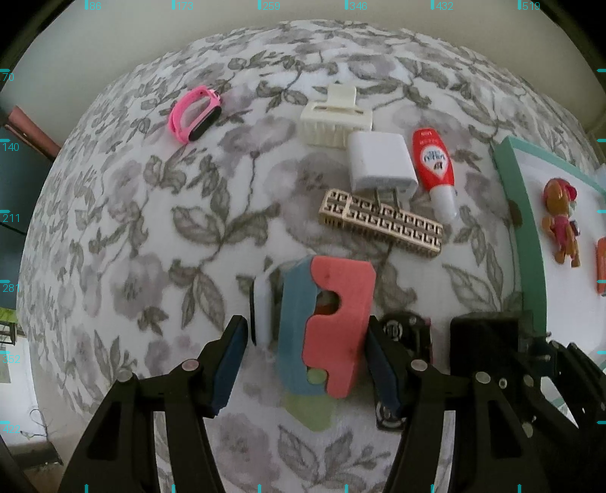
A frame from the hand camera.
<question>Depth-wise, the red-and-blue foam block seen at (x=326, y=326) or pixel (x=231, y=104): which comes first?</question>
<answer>Closer: the red-and-blue foam block seen at (x=326, y=326)</answer>
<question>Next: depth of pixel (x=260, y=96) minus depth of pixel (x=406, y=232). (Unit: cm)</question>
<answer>It's 6.1 centimetres deeper.</answer>
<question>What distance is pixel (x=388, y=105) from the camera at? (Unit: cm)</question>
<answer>That's 16.8 centimetres.</answer>
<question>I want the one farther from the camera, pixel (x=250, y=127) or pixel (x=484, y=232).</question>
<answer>pixel (x=250, y=127)</answer>
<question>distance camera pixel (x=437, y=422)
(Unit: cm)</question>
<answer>Maybe 4.6 centimetres.</answer>
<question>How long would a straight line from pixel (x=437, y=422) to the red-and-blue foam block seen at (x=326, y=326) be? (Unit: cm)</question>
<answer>~6.2 centimetres</answer>
